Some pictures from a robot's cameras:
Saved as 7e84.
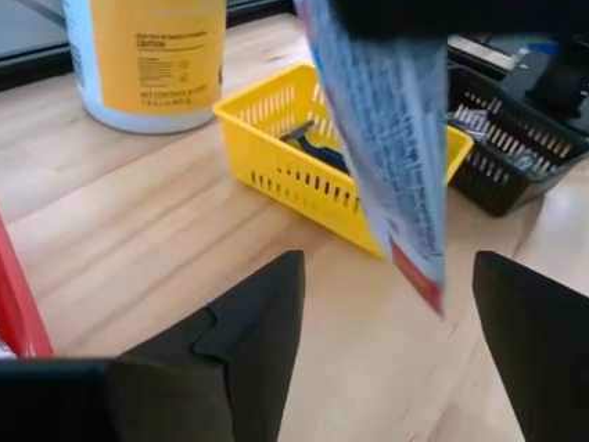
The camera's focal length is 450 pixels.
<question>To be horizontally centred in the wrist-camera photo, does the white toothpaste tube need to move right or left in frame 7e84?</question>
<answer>left</answer>
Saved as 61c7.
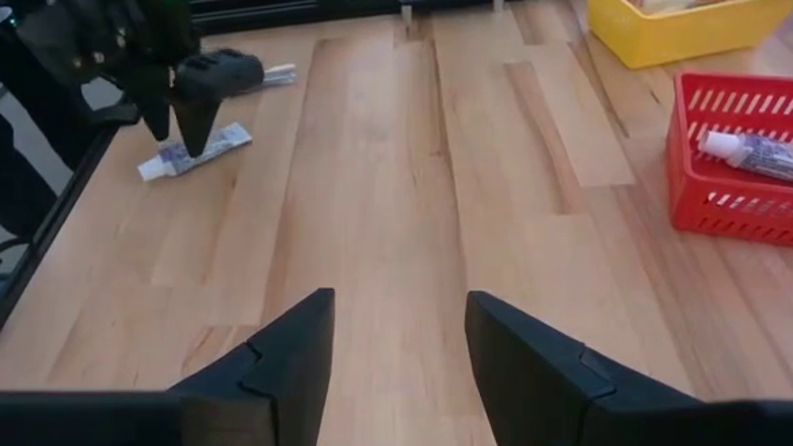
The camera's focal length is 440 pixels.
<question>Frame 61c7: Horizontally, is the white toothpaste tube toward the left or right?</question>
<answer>right</answer>
